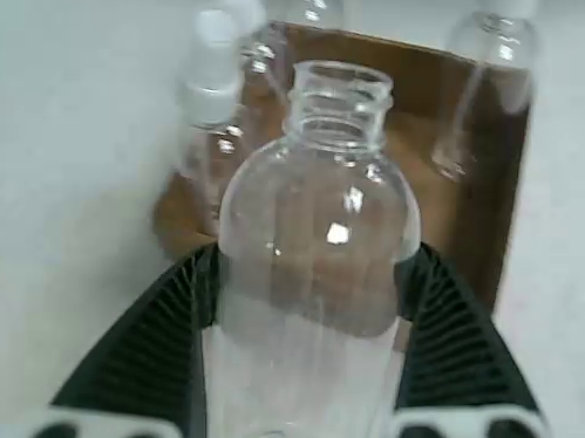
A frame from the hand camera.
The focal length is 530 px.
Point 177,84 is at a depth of 387 mm.
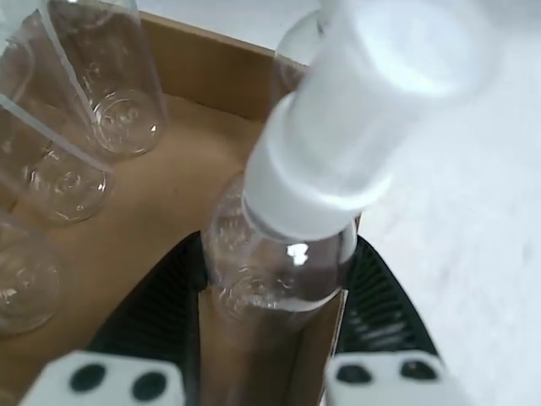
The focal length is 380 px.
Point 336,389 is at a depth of 73 mm.
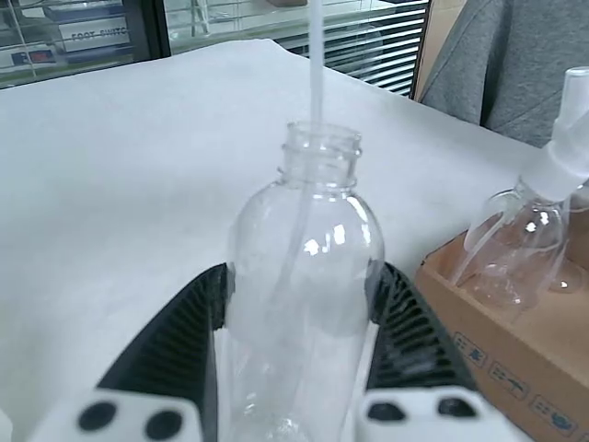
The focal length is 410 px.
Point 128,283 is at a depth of 282 mm.
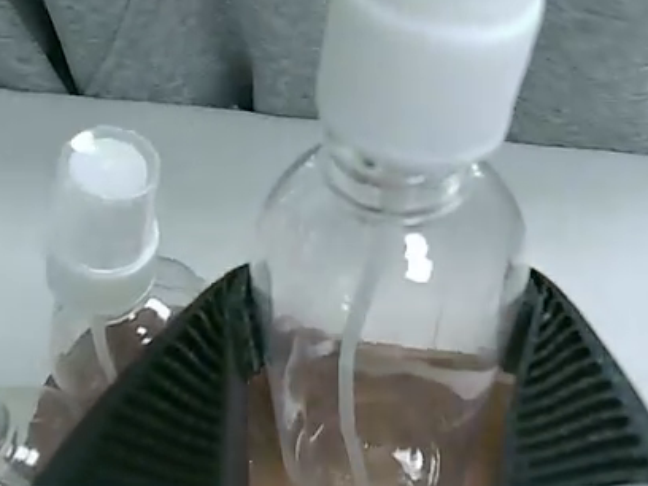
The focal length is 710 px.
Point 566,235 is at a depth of 315 mm.
